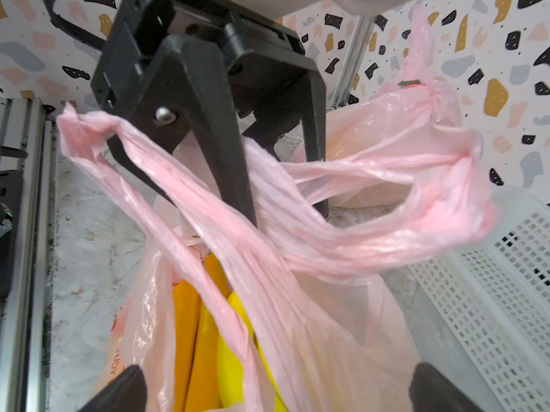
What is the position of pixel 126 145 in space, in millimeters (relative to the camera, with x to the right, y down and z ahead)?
(-56, -21, 110)

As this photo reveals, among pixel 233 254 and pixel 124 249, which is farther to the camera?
pixel 124 249

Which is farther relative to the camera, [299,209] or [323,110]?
[323,110]

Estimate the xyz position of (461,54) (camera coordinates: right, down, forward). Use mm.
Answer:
(368, -276, 560)

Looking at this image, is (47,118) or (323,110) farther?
(47,118)

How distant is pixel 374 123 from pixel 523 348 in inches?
11.80

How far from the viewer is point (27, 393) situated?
0.259 meters

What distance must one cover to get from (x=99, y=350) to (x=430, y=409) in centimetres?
31.8

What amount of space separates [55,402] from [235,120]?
0.308 meters

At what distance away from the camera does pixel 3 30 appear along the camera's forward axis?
485 millimetres

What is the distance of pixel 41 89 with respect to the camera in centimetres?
55.4

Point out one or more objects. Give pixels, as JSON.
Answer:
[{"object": "yellow banana", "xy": [232, 361]}]

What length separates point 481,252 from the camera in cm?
48.6

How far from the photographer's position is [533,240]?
0.446 metres

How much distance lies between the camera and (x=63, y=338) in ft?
0.958

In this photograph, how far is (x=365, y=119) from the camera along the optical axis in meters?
0.425

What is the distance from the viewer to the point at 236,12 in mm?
127

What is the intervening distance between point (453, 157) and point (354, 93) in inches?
32.01
